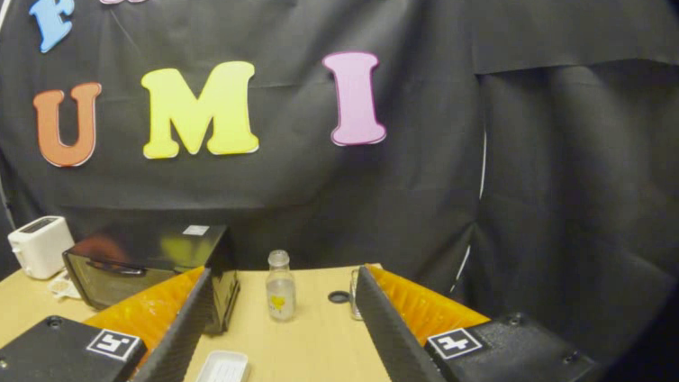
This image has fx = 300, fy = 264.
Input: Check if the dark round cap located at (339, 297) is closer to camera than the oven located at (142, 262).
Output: No
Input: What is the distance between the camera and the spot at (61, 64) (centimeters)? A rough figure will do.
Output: The estimated depth of the spot at (61, 64) from the camera is 54 centimeters.
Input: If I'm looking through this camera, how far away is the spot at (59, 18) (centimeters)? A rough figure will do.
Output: The range from the camera to the spot at (59, 18) is 46 centimeters.
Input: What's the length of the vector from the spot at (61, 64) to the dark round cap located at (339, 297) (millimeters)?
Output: The Euclidean distance from the spot at (61, 64) to the dark round cap located at (339, 297) measures 1209 millimeters.
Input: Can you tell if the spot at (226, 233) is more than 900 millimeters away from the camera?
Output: No
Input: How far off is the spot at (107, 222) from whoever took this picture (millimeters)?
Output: From where the picture was taken, the spot at (107, 222) is about 721 millimeters away.
